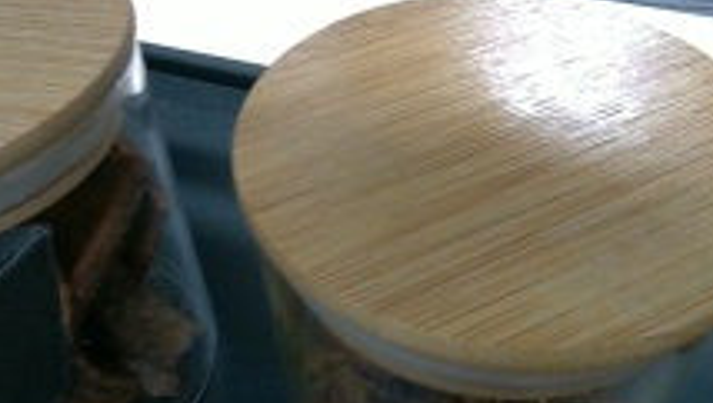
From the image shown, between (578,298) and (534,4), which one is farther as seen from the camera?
(534,4)

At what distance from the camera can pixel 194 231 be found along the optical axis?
0.197m

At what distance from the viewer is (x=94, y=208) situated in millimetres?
111

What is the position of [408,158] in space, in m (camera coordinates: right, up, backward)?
(0.006, 0.005, -0.088)

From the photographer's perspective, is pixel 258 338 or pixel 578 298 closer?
pixel 578 298

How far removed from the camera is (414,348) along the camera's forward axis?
0.241ft

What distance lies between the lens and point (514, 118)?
0.307 ft

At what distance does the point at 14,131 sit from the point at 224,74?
15.4cm

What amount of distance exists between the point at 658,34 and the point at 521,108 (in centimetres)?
2.8

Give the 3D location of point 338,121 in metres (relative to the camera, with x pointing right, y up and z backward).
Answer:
(-0.002, 0.010, -0.093)

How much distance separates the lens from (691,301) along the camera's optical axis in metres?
0.074

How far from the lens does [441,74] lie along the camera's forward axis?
100mm

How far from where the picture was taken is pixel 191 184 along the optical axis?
0.209 m

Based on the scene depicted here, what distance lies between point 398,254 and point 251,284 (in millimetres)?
111

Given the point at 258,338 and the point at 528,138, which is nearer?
the point at 528,138

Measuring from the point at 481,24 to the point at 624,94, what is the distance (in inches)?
0.94

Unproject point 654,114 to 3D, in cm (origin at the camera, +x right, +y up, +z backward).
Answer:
(3.8, 1.1, -9.4)

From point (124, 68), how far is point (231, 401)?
0.085 meters

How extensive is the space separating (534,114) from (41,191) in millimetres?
68

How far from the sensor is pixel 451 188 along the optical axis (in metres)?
0.085

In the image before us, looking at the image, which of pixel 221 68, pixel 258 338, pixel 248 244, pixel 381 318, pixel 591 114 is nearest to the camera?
pixel 381 318

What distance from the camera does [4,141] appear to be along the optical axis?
0.089m

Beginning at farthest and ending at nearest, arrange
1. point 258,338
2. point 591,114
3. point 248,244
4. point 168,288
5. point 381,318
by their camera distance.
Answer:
point 248,244 > point 258,338 > point 168,288 > point 591,114 > point 381,318
